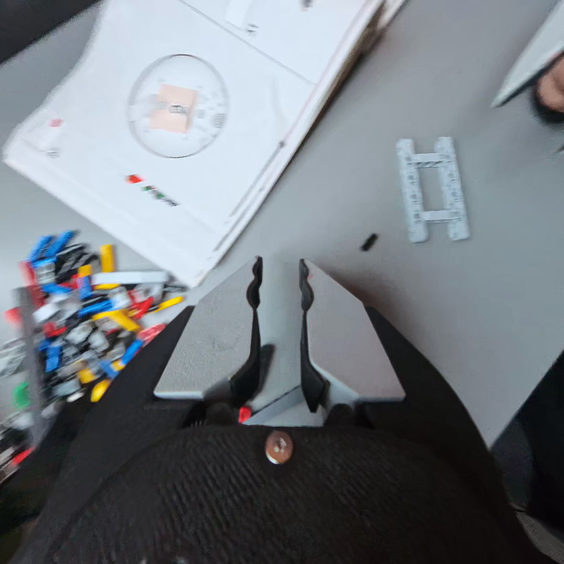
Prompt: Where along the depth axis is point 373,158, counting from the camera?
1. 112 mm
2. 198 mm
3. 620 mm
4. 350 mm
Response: 2

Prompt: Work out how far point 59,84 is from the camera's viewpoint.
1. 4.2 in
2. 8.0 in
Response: 2

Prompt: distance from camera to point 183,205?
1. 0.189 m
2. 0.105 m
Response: 1

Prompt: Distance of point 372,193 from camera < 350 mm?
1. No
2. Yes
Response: 2

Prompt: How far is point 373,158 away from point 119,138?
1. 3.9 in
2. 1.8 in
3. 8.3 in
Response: 3

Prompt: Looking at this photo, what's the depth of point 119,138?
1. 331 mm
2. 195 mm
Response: 2

